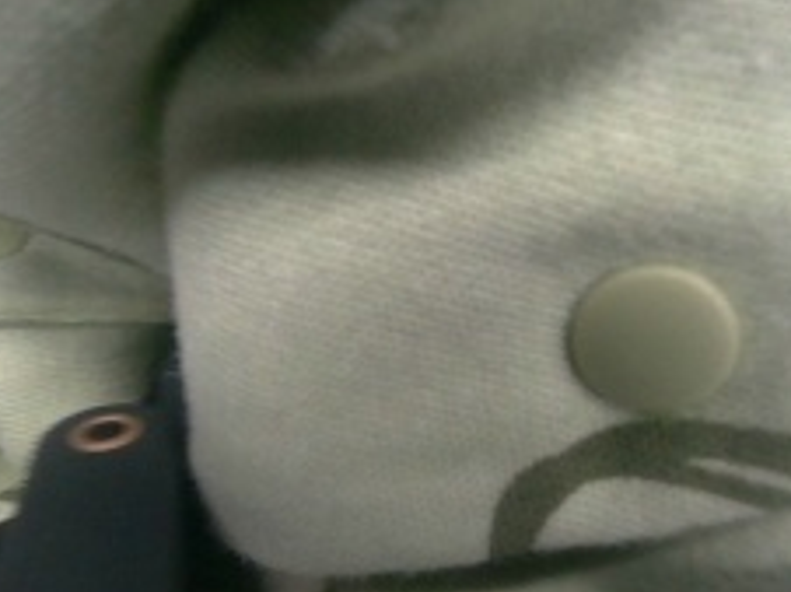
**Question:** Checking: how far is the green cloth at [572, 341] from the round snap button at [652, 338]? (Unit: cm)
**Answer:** It comes to 0.6 centimeters.

